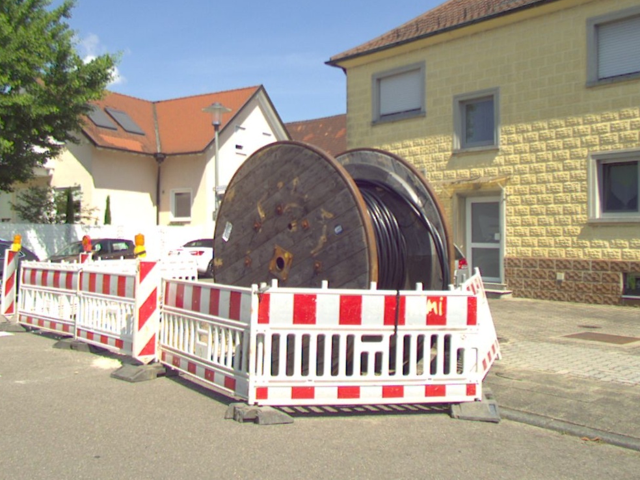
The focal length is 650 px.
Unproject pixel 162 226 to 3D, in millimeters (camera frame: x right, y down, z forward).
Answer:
(-7142, -579, 28854)

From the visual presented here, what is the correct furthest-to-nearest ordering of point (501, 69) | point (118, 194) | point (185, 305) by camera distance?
point (118, 194), point (501, 69), point (185, 305)

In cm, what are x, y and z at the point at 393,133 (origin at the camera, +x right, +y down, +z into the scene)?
(204, -292, 1843)

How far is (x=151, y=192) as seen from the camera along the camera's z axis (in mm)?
28755

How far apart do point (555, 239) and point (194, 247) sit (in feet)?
43.7

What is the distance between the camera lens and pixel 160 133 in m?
30.2

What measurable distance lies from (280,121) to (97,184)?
34.5 feet

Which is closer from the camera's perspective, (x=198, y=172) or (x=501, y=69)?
(x=501, y=69)

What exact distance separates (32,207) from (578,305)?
18268 millimetres

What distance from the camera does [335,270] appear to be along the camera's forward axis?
19.4 feet

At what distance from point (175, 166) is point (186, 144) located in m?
1.17

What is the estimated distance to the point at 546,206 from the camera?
15.3m

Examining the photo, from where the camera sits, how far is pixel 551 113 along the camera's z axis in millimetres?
15126

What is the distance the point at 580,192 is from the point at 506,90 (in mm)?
2971

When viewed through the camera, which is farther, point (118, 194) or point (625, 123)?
point (118, 194)

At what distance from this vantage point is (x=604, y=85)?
1432 cm

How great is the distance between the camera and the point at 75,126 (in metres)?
20.8

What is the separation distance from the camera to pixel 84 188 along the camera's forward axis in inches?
1010

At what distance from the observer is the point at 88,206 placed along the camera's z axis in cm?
2548

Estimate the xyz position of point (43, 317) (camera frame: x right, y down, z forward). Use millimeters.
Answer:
(-4142, 1125, 9384)

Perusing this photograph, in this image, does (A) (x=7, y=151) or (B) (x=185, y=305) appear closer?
(B) (x=185, y=305)

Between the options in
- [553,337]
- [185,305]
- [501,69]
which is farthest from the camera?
[501,69]

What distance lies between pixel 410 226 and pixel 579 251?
9097mm
